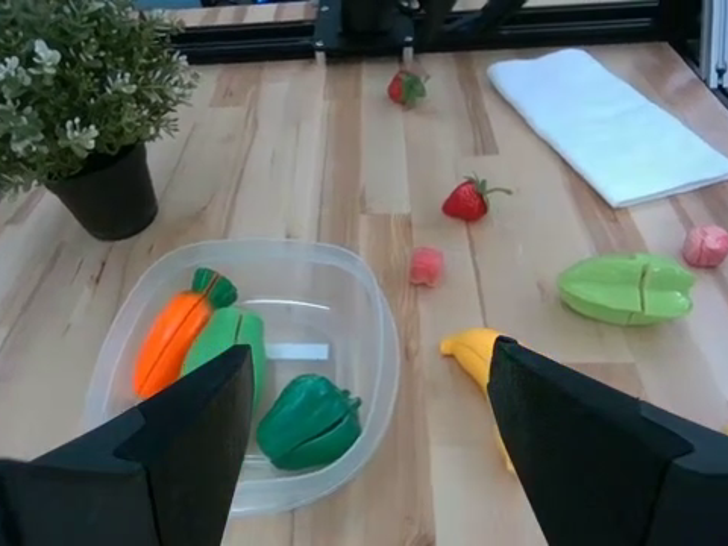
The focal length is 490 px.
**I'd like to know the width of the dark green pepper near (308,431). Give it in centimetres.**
4.4 cm

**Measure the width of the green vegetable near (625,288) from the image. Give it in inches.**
1.8 in

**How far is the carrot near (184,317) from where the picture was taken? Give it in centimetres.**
31.0 cm

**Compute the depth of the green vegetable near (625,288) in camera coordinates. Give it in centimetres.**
31.0 cm

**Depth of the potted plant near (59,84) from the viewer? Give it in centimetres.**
30.4 cm

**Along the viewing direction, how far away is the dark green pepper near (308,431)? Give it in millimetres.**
255 mm

